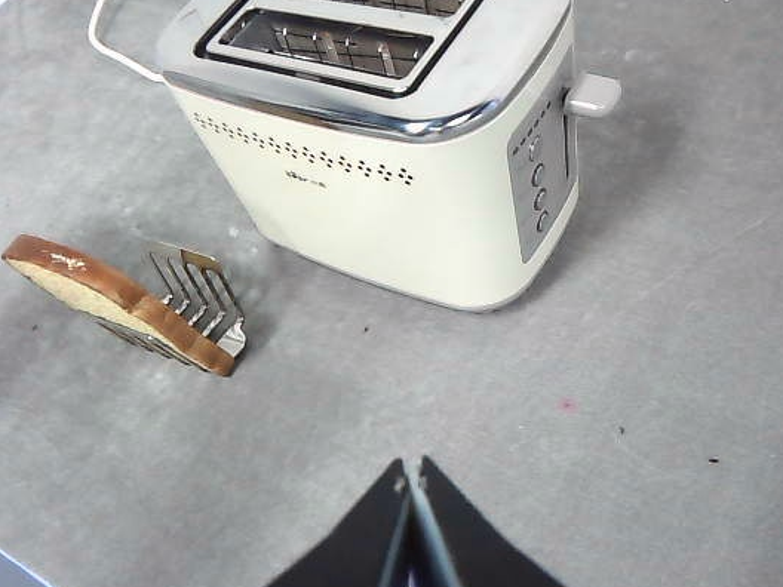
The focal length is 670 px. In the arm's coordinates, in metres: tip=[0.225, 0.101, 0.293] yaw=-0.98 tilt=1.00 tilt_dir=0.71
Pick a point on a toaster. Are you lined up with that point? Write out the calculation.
Toaster: at (386, 141)
Spot straight below the gripper: below the image
Error right in the image ≈ -0.033 m
Error up in the image ≈ 0.235 m
Image right, in the arm's axes = (cos(yaw), sin(yaw)) = (cos(-0.98), sin(-0.98)) = (0.557, -0.830)
Image up, in the arm's axes = (-sin(yaw), cos(yaw)) = (0.830, 0.557)
Move = error right × image right + error up × image up = -0.033 × (0.557, -0.830) + 0.235 × (0.830, 0.557) = (0.177, 0.158) m
Target = tip + move = (0.225, 0.101) + (0.177, 0.158) = (0.402, 0.259) m
Distance to move = √(0.177² + 0.158²) = 0.237 m
Lined up (within 0.02 m)? 0.237 ≥ 0.02, so no
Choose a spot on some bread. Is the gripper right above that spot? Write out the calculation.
Bread: at (110, 300)
Spot straight below the gripper: below the image
Error right in the image ≈ -0.200 m
Error up in the image ≈ 0.192 m
Image right, in the arm's axes = (cos(yaw), sin(yaw)) = (cos(-0.98), sin(-0.98)) = (0.557, -0.830)
Image up, in the arm's axes = (-sin(yaw), cos(yaw)) = (0.830, 0.557)
Move = error right × image right + error up × image up = -0.200 × (0.557, -0.830) + 0.192 × (0.830, 0.557) = (0.048, 0.273) m
Target = tip + move = (0.225, 0.101) + (0.048, 0.273) = (0.273, 0.374) m
Distance to move = √(0.048² + 0.273²) = 0.277 m
Lined up (within 0.02 m)? 0.277 ≥ 0.02, so no
